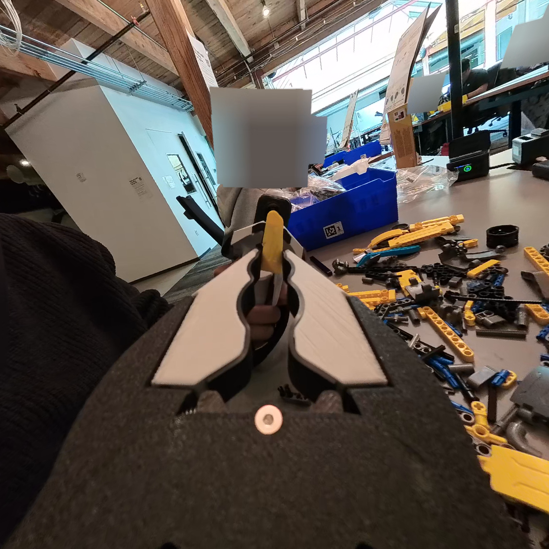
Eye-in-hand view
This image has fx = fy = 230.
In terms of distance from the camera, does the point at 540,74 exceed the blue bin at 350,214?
Yes.
